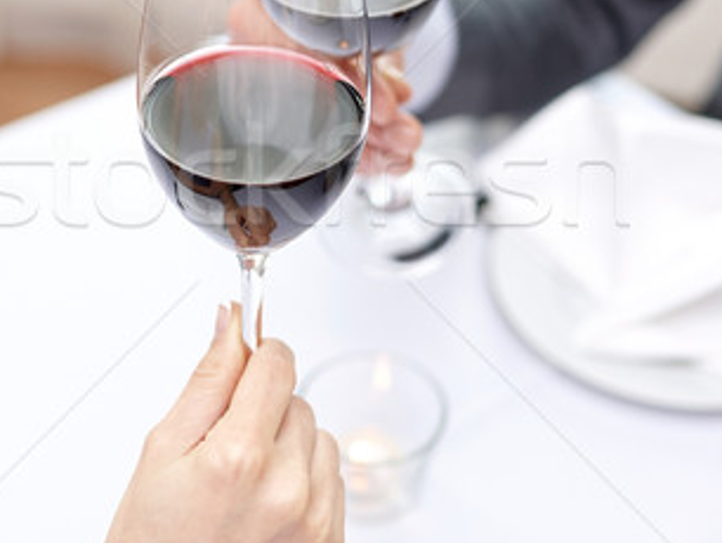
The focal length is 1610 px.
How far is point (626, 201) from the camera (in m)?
0.870
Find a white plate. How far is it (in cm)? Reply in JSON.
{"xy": [640, 381], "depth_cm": 79.8}
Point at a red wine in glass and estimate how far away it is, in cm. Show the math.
Pixel: (253, 140)
Opposite edges: (140, 119), (357, 159)
Size in pixels = √((357 − 140)² + (159 − 119)²) = 221 px
True size ≈ 8.9 cm
Depth = focal length × true size / size in pixels = 1610 × 8.9 / 221 = 64.8 cm
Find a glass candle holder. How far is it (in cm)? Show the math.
Pixel: (378, 426)
Opposite edges: (364, 352), (397, 513)
Size in pixels = √((397 − 364)² + (513 − 352)²) = 164 px
True size ≈ 7.9 cm
Depth = focal length × true size / size in pixels = 1610 × 7.9 / 164 = 77.6 cm
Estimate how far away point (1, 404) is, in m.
0.791
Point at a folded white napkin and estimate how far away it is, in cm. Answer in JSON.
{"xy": [673, 239], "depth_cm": 85.1}
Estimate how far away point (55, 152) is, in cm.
95.1
